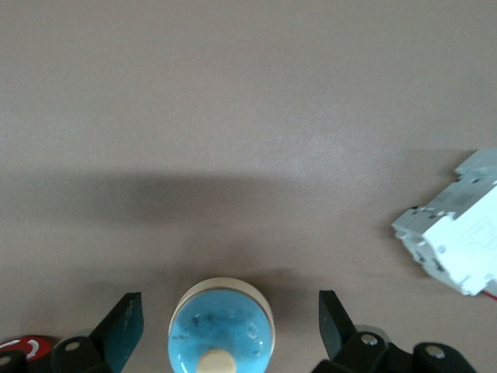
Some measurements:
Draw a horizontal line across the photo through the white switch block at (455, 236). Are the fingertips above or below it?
Below
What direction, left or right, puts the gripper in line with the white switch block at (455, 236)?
Right
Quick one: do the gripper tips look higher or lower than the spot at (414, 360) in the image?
Higher
